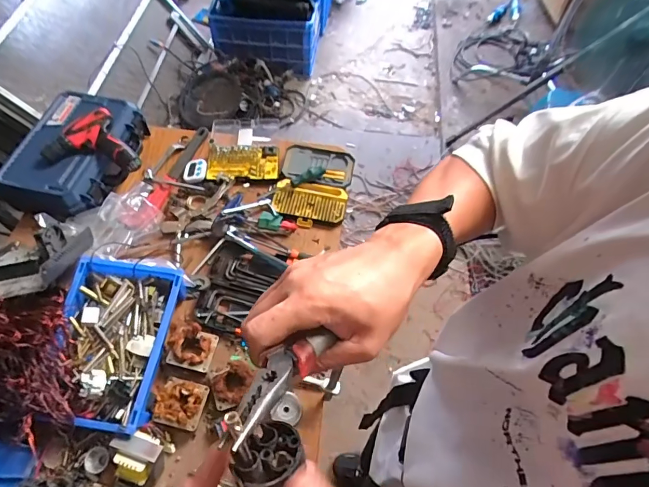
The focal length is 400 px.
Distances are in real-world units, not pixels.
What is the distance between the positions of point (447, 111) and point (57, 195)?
88.75 inches

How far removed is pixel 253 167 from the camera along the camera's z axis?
1.071 meters

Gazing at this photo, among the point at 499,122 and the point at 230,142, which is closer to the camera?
the point at 499,122

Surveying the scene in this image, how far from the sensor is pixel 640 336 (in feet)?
0.746

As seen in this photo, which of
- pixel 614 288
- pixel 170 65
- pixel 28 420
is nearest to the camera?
pixel 614 288

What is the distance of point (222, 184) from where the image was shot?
3.340 ft

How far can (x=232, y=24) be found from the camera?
2446 millimetres

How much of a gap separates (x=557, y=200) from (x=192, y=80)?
2484 mm

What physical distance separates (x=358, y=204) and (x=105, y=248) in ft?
4.403

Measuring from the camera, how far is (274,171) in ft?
3.529

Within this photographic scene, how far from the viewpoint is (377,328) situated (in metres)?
0.257

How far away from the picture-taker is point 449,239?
0.321 metres

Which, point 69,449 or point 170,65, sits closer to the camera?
point 69,449

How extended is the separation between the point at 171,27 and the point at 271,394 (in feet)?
9.145

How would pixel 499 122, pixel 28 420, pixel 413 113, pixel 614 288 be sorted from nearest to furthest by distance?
pixel 614 288, pixel 499 122, pixel 28 420, pixel 413 113

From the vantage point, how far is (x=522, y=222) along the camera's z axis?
0.373m

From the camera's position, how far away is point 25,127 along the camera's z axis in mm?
1533

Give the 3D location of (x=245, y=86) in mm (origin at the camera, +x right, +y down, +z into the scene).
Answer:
(-473, -924, 2323)

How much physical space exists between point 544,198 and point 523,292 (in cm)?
8.0

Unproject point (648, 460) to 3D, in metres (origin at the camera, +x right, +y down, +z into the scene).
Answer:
(0.159, 0.107, 0.212)

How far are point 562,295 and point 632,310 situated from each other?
0.222ft

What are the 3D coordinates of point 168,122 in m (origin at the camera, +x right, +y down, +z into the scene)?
(-0.881, -0.683, 2.188)
